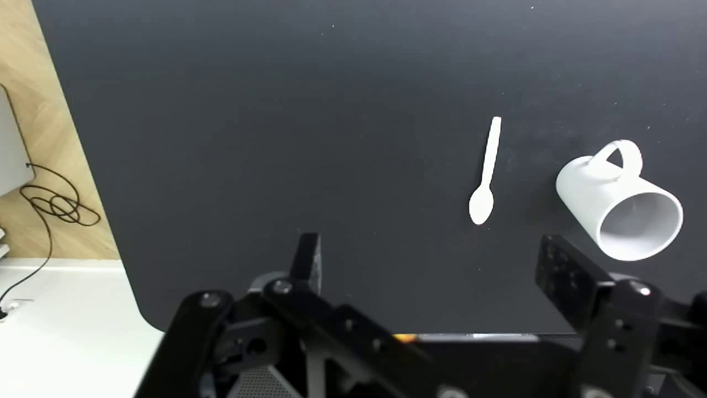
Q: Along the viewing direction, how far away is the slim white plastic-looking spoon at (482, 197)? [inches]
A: 21.7 inches.
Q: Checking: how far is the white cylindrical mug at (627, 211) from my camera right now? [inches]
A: 19.2 inches.
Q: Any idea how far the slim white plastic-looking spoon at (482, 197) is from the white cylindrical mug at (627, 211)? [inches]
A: 6.6 inches.
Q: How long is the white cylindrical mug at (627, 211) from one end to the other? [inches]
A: 5.3 inches.
